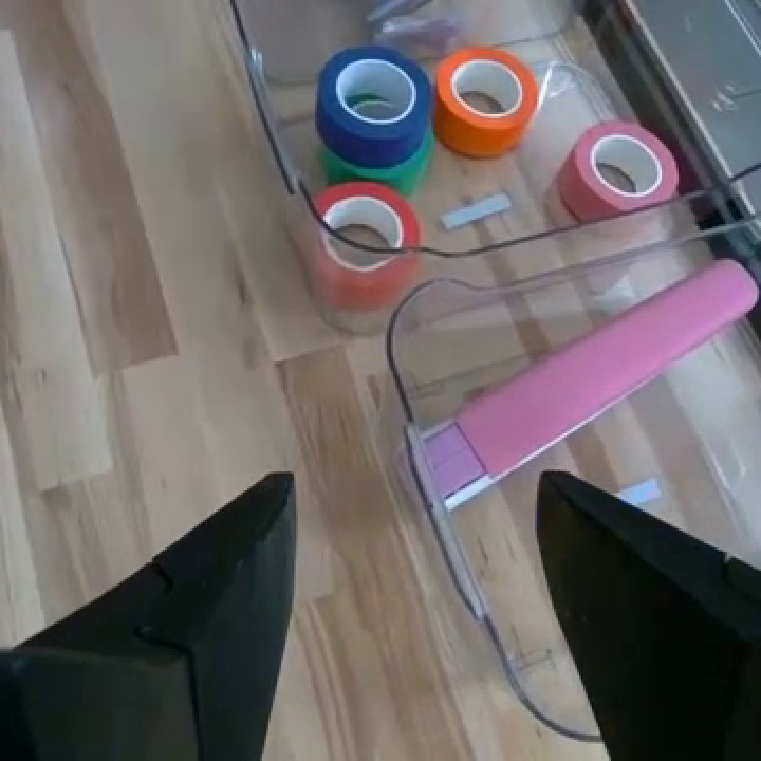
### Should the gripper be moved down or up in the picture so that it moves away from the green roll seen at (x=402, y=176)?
down

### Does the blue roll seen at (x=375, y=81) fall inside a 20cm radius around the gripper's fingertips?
Nope

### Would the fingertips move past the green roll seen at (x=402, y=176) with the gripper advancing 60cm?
Yep

